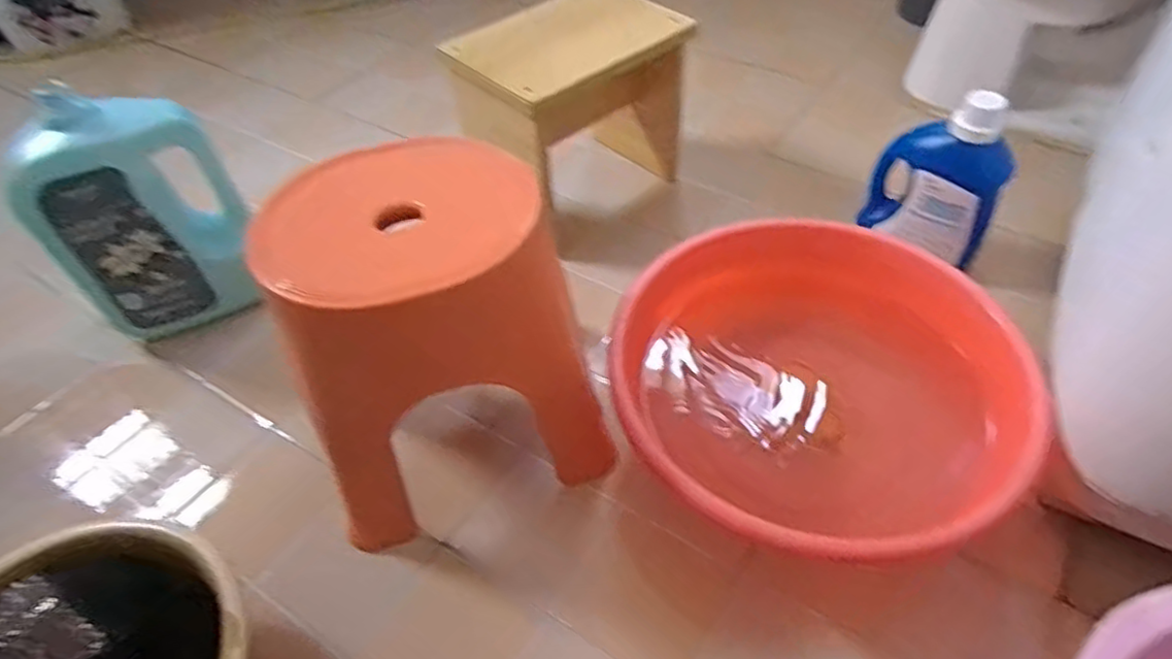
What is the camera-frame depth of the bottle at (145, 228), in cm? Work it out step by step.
Edges: (8, 206), (247, 206)
True size across the line of sight: about 31.4 cm
Size in the image = 247 - 8 = 239 px
Focal length: about 670 px
Depth = focal length * true size / size in the image = 670 * 31.4 / 239 = 88.0 cm
